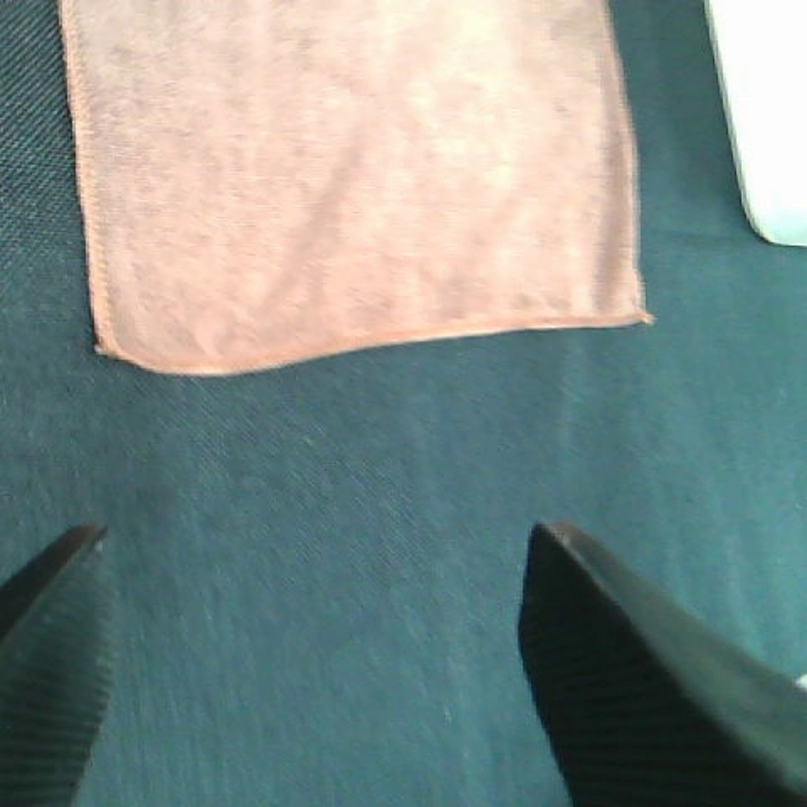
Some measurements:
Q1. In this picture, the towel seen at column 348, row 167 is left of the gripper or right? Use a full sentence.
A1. To reach the towel seen at column 348, row 167, the hand has to go right.

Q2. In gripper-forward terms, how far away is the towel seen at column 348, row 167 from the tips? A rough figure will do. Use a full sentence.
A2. For the fingertips to be even with the towel seen at column 348, row 167, the arm must advance 25 cm.

